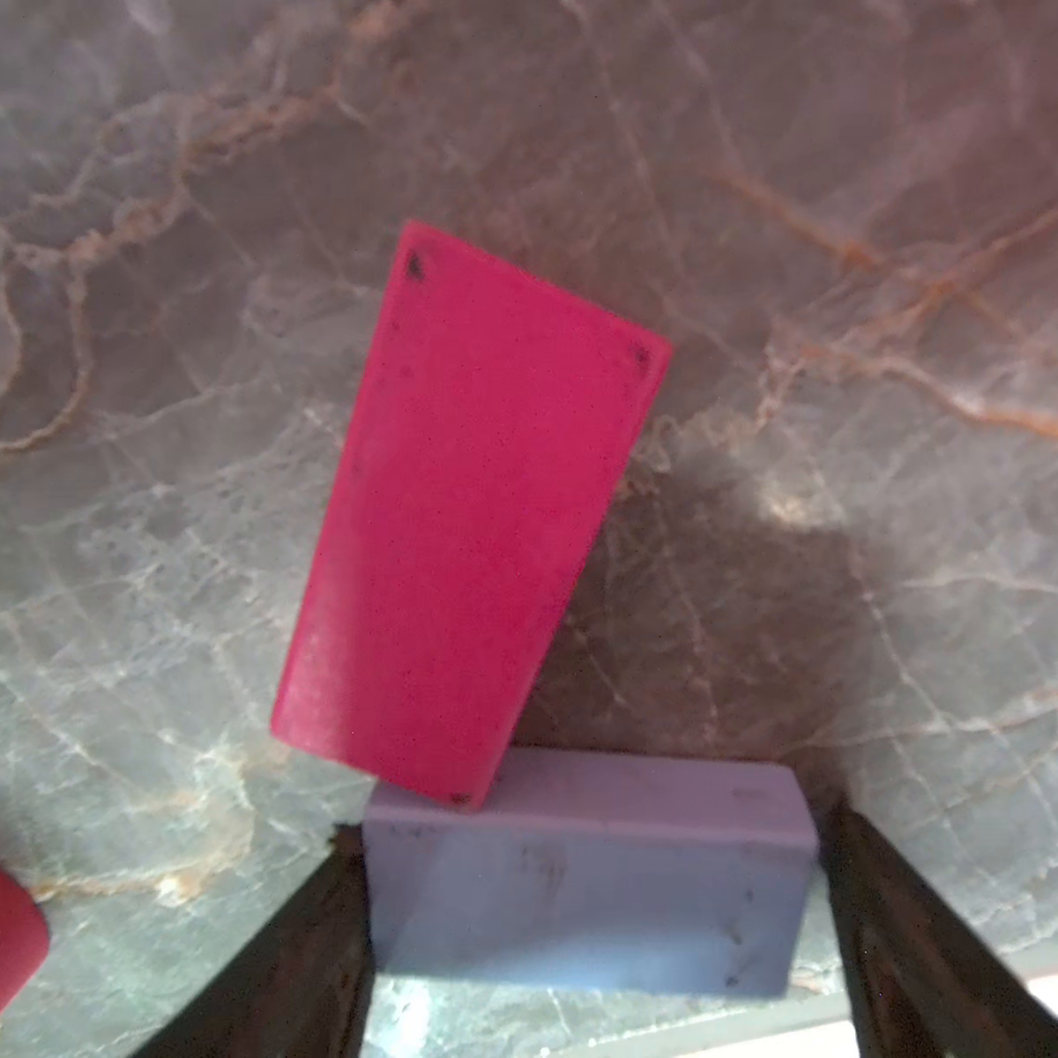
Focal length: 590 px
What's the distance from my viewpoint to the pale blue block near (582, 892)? Seen from the camera, the pale blue block near (582, 892) lies at a depth of 81 mm.
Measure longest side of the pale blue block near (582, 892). The longest side of the pale blue block near (582, 892) is approximately 60 mm.
